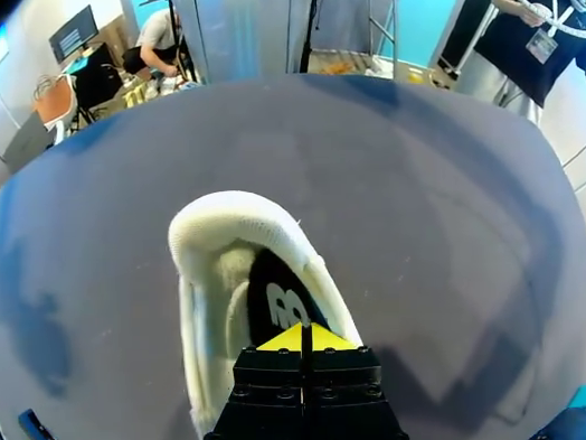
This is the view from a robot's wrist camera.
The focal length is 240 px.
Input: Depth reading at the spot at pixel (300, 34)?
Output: 52.0cm.
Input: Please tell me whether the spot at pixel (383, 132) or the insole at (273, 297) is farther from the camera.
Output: The spot at pixel (383, 132).
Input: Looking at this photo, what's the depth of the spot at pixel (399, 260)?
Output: 18.8cm.
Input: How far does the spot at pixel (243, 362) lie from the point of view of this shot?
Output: 6.8cm.
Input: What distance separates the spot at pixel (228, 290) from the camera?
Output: 10.5cm.
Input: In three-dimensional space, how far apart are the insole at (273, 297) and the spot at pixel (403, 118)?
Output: 27.8cm.
